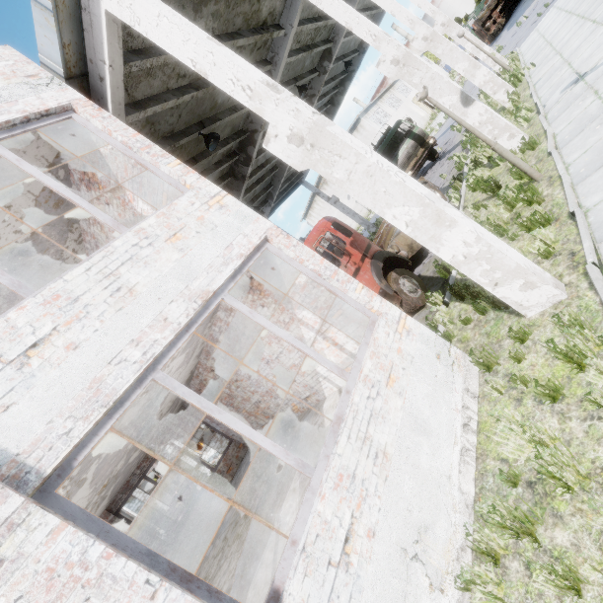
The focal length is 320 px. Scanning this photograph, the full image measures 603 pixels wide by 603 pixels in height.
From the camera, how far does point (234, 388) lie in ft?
30.7

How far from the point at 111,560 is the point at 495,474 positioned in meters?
4.06

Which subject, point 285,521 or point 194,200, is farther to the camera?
point 285,521

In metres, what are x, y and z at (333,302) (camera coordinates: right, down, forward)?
(0.53, 0.02, 5.32)

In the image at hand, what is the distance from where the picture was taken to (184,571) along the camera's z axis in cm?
257

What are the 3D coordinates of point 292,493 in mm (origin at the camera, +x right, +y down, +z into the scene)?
(-165, 3579, 5815)

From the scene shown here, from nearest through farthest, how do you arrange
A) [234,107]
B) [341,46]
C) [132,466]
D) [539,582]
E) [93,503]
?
[539,582], [93,503], [132,466], [234,107], [341,46]

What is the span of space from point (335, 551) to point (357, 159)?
459 centimetres

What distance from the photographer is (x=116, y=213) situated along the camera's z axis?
20.0ft

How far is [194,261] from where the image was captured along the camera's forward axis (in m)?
4.13

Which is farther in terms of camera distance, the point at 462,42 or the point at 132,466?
the point at 462,42

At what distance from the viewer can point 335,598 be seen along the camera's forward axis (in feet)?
9.12

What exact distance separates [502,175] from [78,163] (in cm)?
1062

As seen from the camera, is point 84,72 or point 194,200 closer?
point 194,200

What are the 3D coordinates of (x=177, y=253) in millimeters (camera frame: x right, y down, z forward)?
(-1604, -621, 4081)

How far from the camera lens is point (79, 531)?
2.24 metres

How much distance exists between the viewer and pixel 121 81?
5347 millimetres

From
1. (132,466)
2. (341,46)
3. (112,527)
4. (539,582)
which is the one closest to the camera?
(112,527)

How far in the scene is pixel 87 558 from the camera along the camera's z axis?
2.18 meters

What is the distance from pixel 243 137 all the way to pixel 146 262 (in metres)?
10.2

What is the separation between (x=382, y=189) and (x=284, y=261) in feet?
5.81

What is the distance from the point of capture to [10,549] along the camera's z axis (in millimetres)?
2067

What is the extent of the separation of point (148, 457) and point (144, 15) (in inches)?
484
